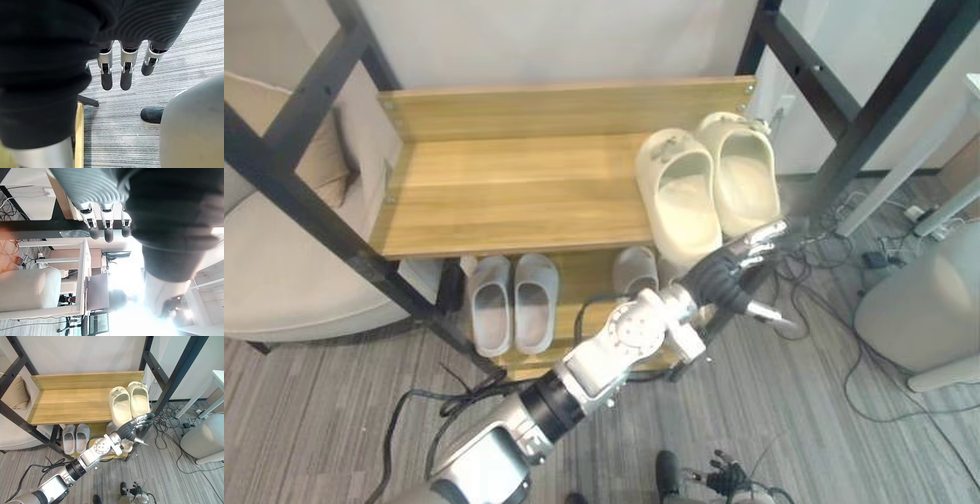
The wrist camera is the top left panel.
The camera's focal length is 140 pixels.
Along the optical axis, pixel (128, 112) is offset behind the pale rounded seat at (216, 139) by 46.9 cm.
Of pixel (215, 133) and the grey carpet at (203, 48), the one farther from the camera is the grey carpet at (203, 48).
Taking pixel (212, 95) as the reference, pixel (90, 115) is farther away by 51.4 cm.
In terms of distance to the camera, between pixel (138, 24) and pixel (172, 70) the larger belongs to pixel (172, 70).
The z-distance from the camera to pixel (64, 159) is 7.5 cm.
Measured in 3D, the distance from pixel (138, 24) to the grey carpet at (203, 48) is 55.9 cm.
